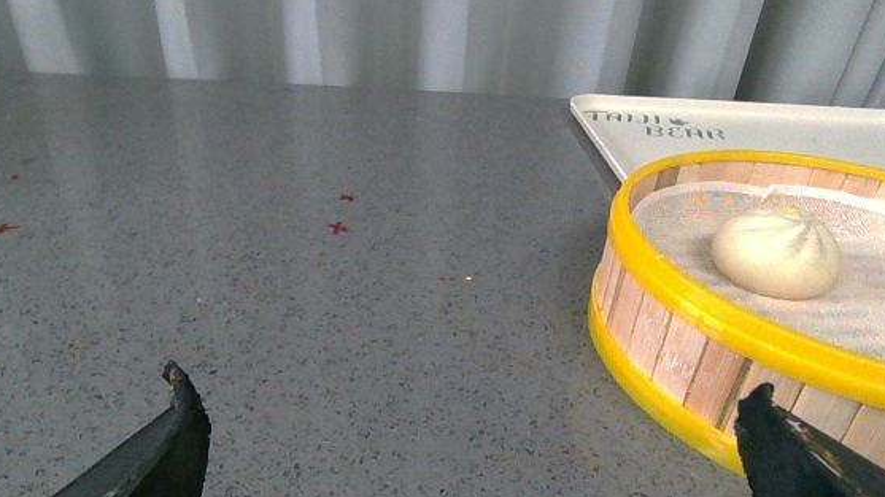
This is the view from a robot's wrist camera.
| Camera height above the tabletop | 0.187 meters |
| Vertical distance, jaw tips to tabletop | 0.116 meters |
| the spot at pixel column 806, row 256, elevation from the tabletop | 0.048 meters |
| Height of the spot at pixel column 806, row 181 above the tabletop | 0.053 meters |
